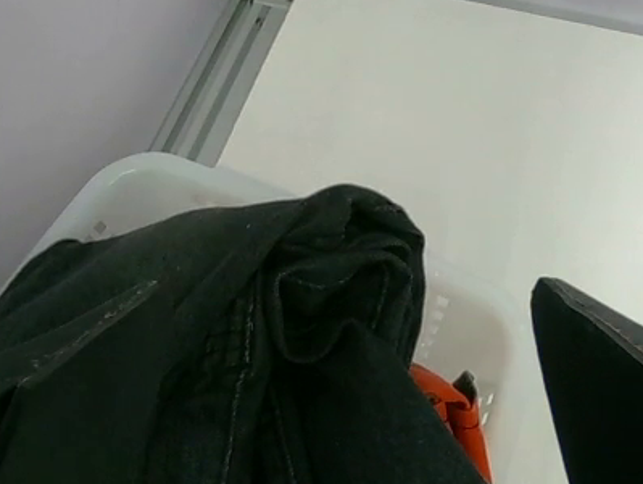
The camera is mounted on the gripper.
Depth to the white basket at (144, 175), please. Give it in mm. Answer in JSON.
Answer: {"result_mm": 367}
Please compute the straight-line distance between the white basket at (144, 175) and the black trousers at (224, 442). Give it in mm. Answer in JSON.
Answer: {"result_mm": 194}
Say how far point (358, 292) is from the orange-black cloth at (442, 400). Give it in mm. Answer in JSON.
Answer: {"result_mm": 55}
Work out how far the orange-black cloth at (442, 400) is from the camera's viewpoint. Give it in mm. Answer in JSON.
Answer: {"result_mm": 251}
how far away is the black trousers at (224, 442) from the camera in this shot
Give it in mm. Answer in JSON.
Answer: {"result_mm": 221}
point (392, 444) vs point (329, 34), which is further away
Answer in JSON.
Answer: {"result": "point (329, 34)"}
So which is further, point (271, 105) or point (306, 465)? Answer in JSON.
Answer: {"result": "point (271, 105)"}
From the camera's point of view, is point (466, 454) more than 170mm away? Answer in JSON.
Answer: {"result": true}
